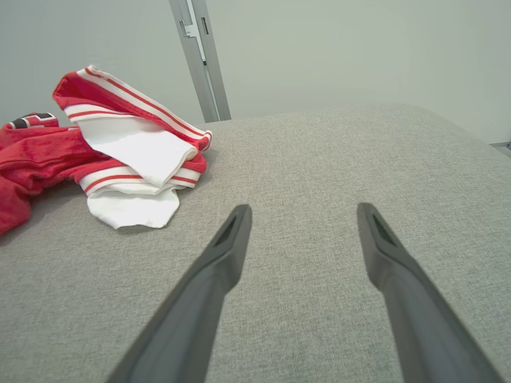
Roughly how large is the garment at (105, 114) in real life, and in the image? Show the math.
Actual span ≈ 13.8 cm
Edges: (56, 86), (185, 160)
Span in pixels = √((185 - 56)² + (160 - 86)²) = 149 px
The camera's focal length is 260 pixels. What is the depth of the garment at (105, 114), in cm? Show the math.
Distance = focal length × actual span / span in pixels = 260 × 13.8 / 149 = 24.1 cm
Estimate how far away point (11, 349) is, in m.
0.163
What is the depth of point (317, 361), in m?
0.157
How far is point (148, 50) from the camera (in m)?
0.624
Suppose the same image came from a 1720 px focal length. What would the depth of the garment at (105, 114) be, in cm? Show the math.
Distance = focal length × actual span / span in pixels = 1720 × 13.8 / 149 = 159.3 cm
